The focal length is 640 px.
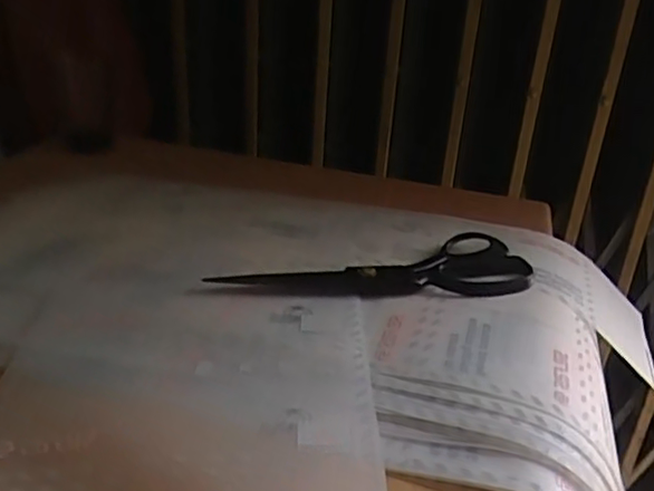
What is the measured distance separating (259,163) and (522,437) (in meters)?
0.457

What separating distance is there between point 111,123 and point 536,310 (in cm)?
50.5

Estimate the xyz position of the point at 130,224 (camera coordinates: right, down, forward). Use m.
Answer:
(-0.164, -0.017, 0.533)

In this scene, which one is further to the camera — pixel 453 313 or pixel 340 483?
pixel 453 313

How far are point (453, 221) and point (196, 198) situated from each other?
0.776 feet

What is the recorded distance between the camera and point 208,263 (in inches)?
18.86

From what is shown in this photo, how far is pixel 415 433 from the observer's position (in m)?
0.353

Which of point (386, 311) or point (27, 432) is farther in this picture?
point (386, 311)

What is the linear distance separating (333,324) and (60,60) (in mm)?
466

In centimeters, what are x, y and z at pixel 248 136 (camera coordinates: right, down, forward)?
(-11.1, -15.4, 90.2)

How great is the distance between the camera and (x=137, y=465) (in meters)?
0.309

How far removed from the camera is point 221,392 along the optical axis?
357 millimetres

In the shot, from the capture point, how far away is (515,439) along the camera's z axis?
346mm

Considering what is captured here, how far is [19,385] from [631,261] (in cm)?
79.2

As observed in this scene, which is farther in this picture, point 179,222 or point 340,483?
point 179,222

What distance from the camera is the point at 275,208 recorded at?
0.587m

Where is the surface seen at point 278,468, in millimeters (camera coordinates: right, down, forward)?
(-23, 107, 306)

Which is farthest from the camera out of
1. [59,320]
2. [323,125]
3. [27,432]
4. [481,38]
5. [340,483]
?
[323,125]

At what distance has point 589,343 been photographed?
0.461m

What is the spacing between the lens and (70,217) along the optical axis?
0.531m

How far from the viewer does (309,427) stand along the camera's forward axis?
33.3 centimetres

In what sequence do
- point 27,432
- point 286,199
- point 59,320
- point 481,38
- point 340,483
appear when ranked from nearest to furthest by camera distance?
point 340,483 → point 27,432 → point 59,320 → point 286,199 → point 481,38

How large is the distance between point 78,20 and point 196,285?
0.441m
